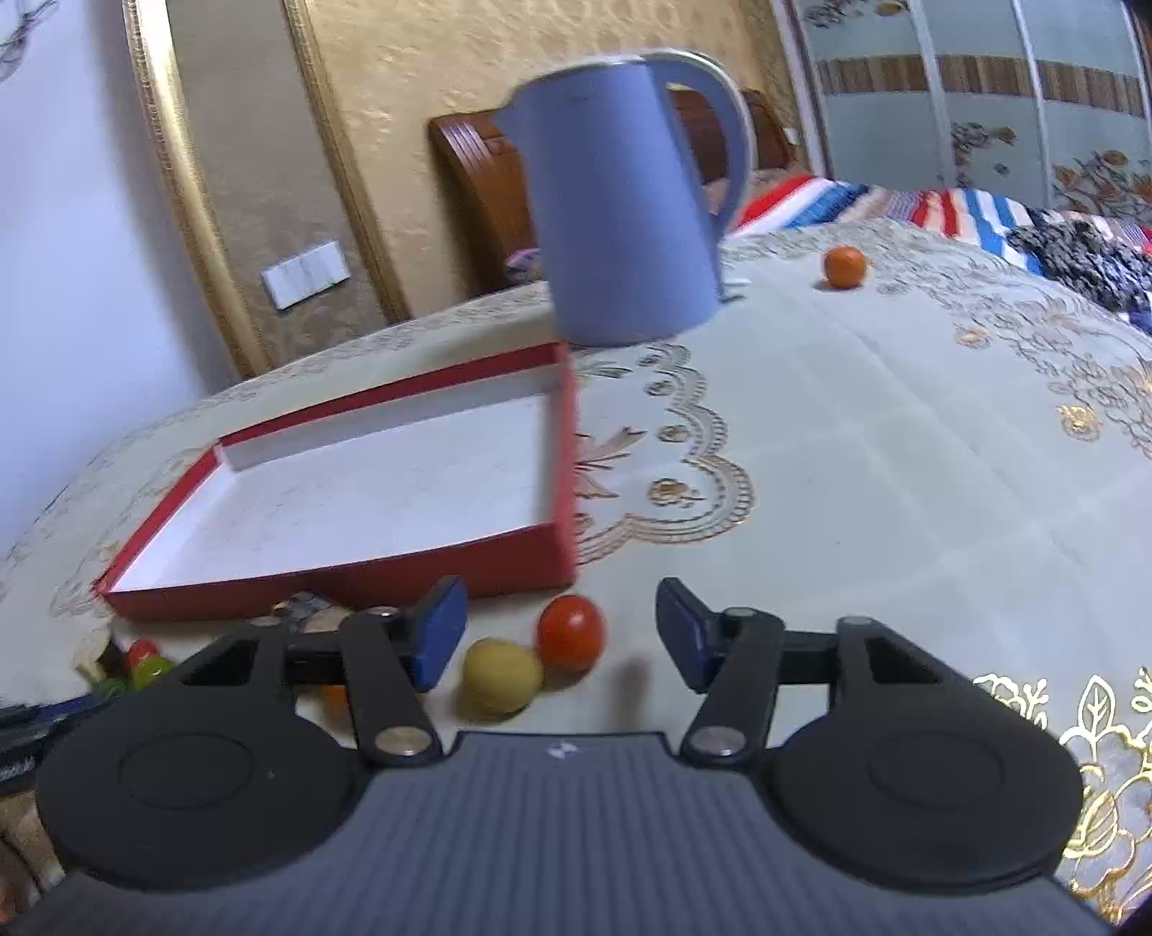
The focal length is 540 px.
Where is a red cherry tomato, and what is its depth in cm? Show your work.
Location: (569, 631)
Opposite edges: (537, 625), (604, 639)
Apparent size = sqrt((604 - 537)**2 + (639 - 625)**2) = 68 px
Actual size ~ 2.4 cm
Distance = focal length * actual size / apparent size = 540 * 2.4 / 68 = 19.1 cm
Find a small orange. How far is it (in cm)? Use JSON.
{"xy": [846, 268], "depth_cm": 41.0}
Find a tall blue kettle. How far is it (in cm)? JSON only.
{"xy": [630, 235], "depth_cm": 38.9}
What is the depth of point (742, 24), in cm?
191.6
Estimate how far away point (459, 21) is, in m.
1.099
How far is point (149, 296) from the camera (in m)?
0.848
